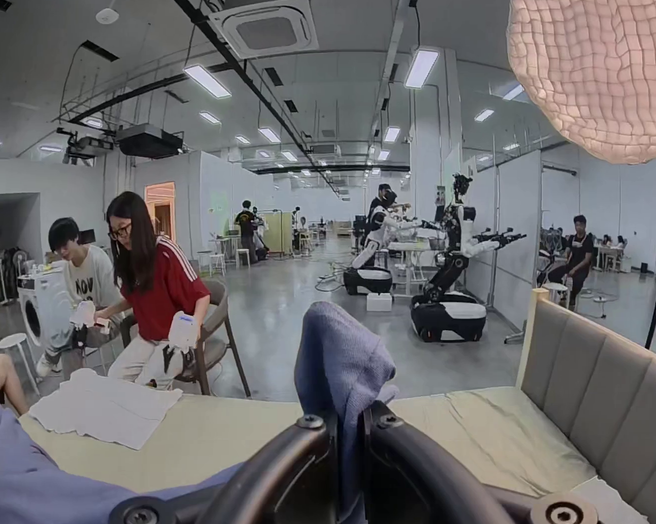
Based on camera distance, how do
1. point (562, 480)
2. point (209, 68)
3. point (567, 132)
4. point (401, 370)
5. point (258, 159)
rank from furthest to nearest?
point (258, 159) → point (209, 68) → point (401, 370) → point (567, 132) → point (562, 480)

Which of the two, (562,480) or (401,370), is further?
(401,370)

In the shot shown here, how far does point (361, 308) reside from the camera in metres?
3.421

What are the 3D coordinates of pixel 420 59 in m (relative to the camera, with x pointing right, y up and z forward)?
(1.166, 2.777, 3.101)

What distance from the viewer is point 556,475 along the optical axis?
40.7cm

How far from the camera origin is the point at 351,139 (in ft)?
23.883

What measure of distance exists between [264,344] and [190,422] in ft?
6.065

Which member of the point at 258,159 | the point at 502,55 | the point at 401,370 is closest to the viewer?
the point at 401,370

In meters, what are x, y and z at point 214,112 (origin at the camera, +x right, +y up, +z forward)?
(-2.958, 3.822, 6.326)

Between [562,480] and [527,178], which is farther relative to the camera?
[527,178]

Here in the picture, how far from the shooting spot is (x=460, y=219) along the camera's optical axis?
7.073 ft

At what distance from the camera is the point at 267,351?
95.58 inches

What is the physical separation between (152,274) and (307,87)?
21.131 feet

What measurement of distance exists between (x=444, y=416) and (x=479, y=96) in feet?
23.255

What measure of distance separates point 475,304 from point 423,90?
4952mm

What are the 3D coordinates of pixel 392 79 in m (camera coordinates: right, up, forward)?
(1.315, 4.066, 5.360)

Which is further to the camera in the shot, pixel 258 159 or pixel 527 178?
pixel 258 159

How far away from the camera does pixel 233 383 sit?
1888 millimetres

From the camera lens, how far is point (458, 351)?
2.097 metres

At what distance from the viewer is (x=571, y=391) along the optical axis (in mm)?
539

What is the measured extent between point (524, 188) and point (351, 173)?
538.8cm

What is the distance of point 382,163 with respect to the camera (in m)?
6.966

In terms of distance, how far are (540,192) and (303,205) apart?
6.107m
